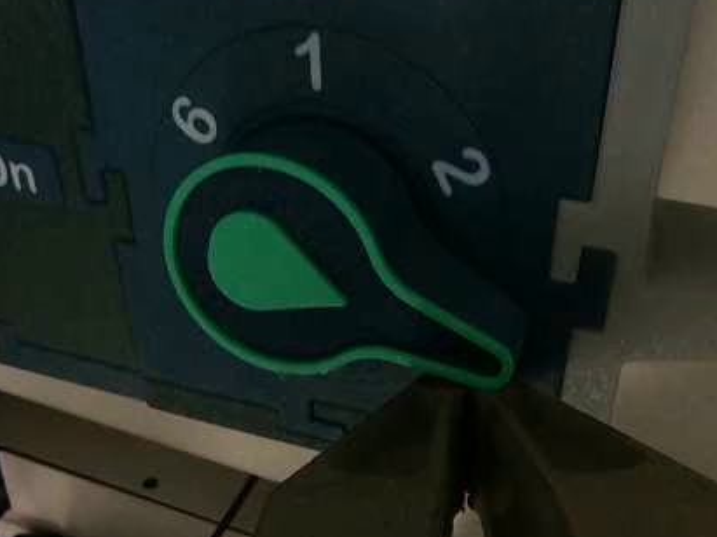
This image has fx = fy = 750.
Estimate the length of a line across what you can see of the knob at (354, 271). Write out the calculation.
Real size ≈ 4.1 cm
Opposite edges: (250, 362), (419, 216)
Size in the image = sqrt((419 - 250)^2 + (362 - 216)^2) = 223 px
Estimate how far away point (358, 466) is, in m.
0.09
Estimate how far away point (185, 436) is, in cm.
32.5
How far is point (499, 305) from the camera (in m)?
0.13
